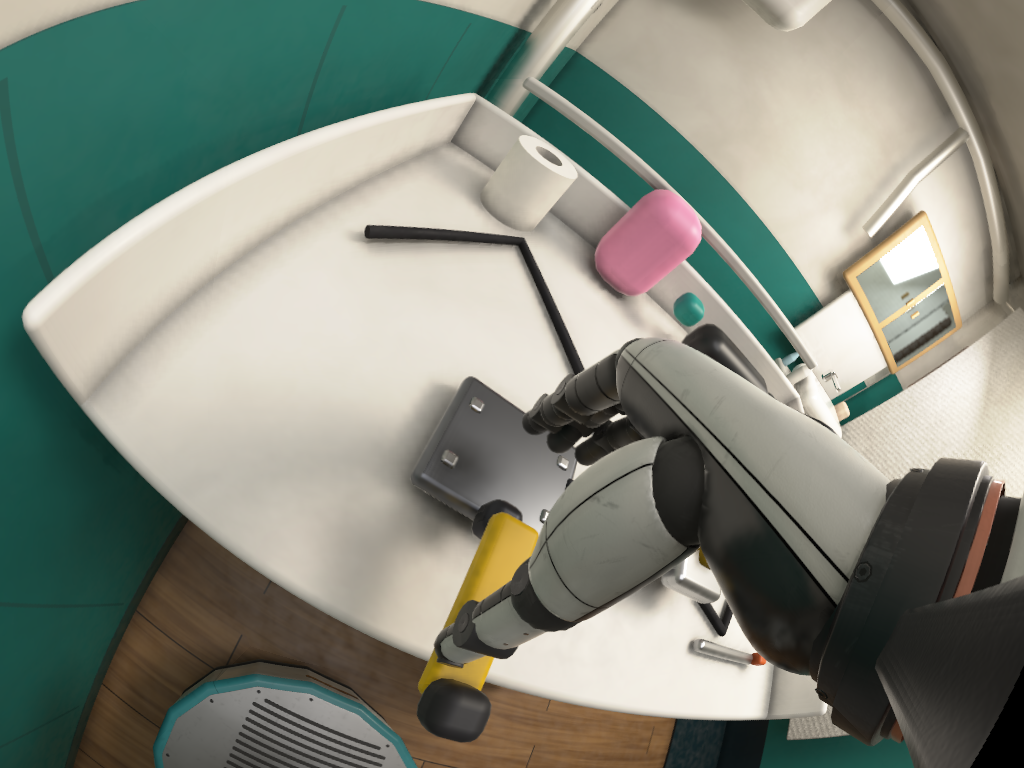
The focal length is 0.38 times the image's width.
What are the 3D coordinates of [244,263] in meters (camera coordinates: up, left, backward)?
(0.119, 0.263, -0.306)

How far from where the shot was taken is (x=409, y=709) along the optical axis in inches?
32.39

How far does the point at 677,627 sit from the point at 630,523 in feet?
1.38

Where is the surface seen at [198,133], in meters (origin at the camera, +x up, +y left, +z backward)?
(0.245, 0.307, -0.233)

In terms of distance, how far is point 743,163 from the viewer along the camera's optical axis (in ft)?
4.43

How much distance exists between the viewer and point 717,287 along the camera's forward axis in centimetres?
182.3

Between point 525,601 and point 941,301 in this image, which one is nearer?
point 525,601

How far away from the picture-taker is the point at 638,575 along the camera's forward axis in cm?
9.7

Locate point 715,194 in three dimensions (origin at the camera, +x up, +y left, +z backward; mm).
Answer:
(891, -957, -1501)

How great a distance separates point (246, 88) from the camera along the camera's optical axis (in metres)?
0.25

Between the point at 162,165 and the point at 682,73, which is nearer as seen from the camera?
the point at 162,165

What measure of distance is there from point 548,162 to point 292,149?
1.198 ft

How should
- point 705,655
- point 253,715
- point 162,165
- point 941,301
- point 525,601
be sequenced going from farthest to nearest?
point 941,301 > point 253,715 > point 705,655 > point 162,165 > point 525,601

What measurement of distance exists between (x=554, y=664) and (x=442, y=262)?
1.494 ft

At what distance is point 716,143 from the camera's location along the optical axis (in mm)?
1338

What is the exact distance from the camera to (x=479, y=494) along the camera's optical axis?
30.0 cm

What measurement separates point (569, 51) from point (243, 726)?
7.605 feet

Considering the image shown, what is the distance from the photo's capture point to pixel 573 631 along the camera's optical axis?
31.3 cm

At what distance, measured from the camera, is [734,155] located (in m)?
1.34

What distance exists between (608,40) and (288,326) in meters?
1.77

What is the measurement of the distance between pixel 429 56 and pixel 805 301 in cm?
209.7

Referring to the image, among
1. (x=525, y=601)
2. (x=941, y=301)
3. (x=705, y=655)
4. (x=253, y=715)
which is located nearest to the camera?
(x=525, y=601)

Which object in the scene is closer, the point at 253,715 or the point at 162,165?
the point at 162,165
